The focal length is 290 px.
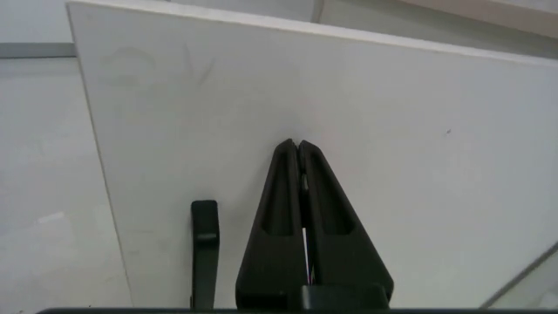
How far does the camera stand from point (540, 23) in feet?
0.85

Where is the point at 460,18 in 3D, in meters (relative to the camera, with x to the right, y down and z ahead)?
(0.202, -0.154, 0.310)

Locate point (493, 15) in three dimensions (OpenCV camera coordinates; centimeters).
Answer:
(21.8, -14.5, 28.4)

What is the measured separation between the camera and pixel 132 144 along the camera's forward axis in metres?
0.10

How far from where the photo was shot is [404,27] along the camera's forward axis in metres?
0.36

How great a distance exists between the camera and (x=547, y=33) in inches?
10.26

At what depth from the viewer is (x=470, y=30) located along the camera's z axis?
30.8 cm

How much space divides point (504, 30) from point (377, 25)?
152 mm

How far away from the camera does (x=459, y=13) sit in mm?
307

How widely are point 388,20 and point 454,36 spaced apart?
3.55 inches

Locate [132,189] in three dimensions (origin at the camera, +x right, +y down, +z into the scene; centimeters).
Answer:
(-5.5, 1.2, 10.8)

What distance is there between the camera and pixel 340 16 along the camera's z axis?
1.427 feet

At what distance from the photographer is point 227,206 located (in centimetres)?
12.8

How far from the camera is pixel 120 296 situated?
0.67 m
